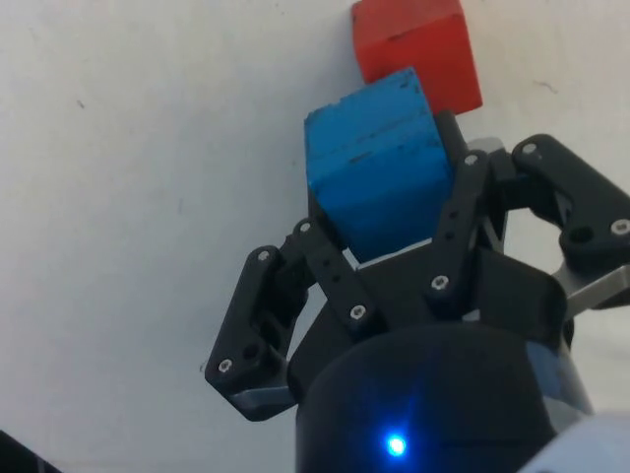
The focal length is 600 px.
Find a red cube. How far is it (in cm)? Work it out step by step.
Location: (399, 34)
Opposite edges: (356, 56), (472, 56)
Apparent size = 472 - 356 = 116 px
Physical size: about 5.1 cm
Depth = focal length * physical size / apparent size = 600 * 5.1 / 116 = 26.4 cm
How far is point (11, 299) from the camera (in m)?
0.450
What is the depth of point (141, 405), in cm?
54.7
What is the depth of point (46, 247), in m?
0.415
